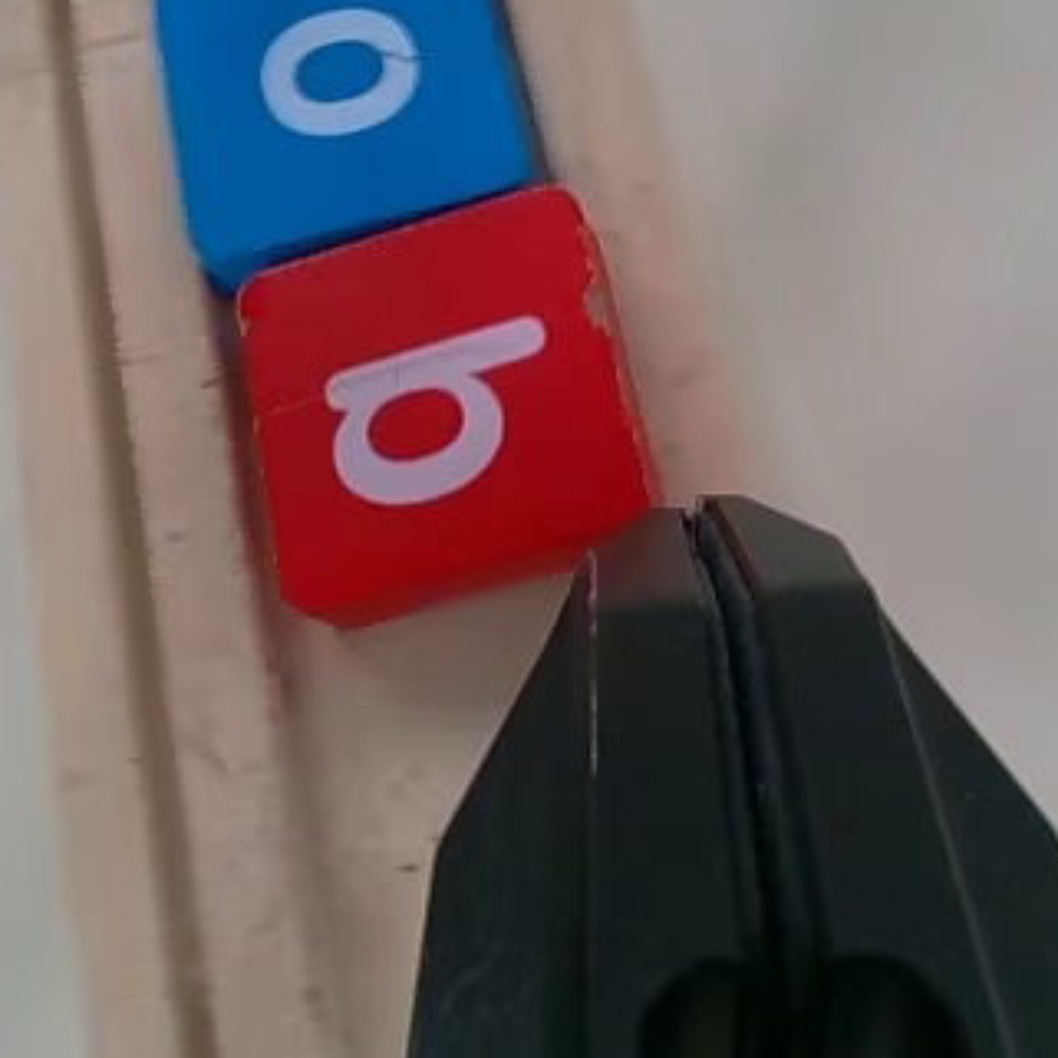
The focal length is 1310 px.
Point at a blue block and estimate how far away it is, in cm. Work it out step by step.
Location: (344, 103)
Edge pixels: (175, 137), (513, 61)
Size in the image = √((513 − 175)² + (137 − 61)²) = 346 px
Real size ≈ 3.2 cm
Distance = focal length × real size / size in the image = 1310 × 3.2 / 346 = 12.1 cm
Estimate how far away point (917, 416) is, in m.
0.12
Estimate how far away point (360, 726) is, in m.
0.11
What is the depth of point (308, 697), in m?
0.11
